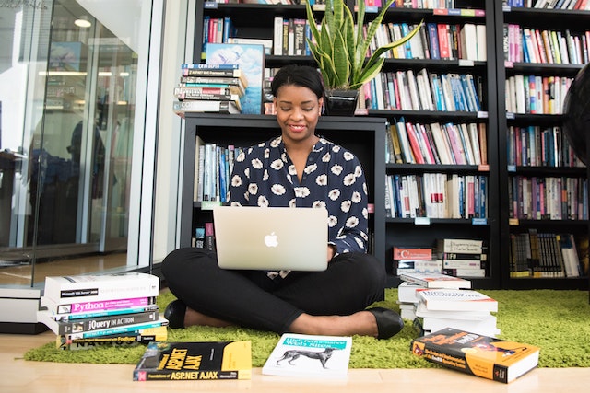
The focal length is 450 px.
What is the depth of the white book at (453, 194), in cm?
278.1
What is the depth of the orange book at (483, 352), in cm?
101.2
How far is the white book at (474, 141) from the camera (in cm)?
284.0
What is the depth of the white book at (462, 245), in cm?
275.6
